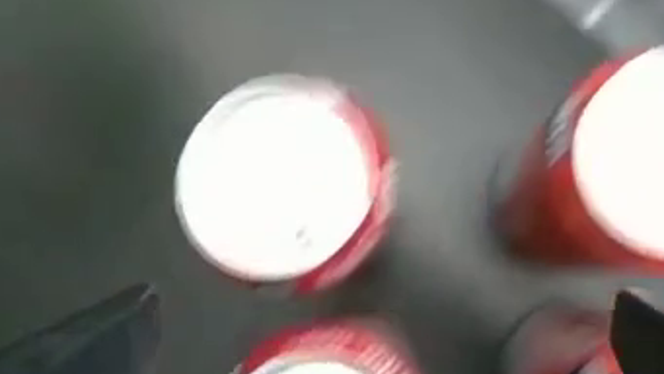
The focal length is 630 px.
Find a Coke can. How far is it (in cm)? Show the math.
Position in the image: (653, 174)
Opposite edges: (648, 51), (648, 269)
Span in pixels = 269 - 51 = 218 px
Actual span ≈ 5.8 cm
Distance from the camera = focal length · actual span / span in pixels = 630 · 5.8 / 218 = 16.8 cm
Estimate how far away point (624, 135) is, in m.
0.17
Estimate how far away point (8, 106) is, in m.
0.32
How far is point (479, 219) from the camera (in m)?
0.29
